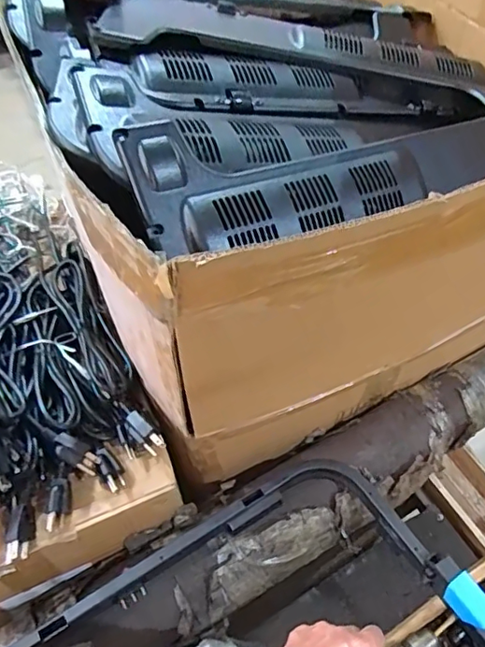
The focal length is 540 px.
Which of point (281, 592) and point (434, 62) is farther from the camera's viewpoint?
point (281, 592)

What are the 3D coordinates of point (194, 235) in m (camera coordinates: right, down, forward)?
(-0.039, -0.076, 0.489)

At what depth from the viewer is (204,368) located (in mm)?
529

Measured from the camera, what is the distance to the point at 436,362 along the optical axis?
738 millimetres

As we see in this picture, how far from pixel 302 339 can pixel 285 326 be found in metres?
0.035

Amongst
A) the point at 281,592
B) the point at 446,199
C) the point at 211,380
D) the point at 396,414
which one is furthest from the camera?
the point at 281,592

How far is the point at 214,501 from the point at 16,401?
0.823 ft

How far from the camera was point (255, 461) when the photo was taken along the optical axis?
702 mm

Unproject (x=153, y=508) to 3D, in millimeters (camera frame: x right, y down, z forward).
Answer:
(-97, 209, 611)

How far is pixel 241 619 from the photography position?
78.5 centimetres

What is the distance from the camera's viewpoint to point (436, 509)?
82.1cm

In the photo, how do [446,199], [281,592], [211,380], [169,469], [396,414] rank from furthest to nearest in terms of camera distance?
[281,592] > [396,414] > [169,469] > [211,380] > [446,199]

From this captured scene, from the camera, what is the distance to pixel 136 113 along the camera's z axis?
0.524 meters

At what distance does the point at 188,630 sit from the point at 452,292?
1.616 feet

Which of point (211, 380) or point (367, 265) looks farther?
point (211, 380)

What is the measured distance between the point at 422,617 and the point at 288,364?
1.056ft

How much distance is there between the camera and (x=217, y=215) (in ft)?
1.601

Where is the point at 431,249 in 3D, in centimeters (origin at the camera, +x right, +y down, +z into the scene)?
(19.0, -7.4, 52.4)

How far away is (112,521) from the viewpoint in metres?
0.595

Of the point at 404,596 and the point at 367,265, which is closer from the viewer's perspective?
the point at 367,265

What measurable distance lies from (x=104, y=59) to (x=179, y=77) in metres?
0.078

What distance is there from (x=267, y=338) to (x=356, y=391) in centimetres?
20.8

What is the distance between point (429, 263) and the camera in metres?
0.545
